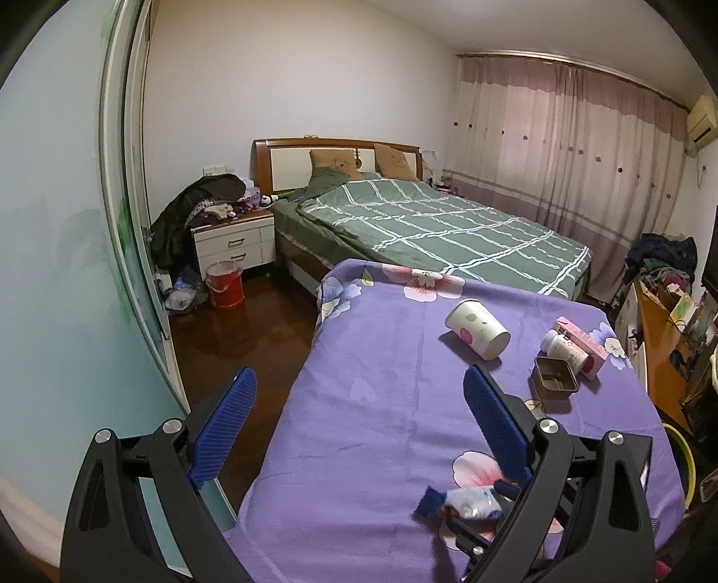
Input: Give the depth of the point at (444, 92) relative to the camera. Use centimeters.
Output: 269.0
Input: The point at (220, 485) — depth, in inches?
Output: 28.6
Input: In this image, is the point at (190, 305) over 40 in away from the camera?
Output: Yes.
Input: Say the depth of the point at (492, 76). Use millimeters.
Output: 2283
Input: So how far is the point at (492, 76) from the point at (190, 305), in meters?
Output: 3.991
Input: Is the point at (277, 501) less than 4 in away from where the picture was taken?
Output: No.
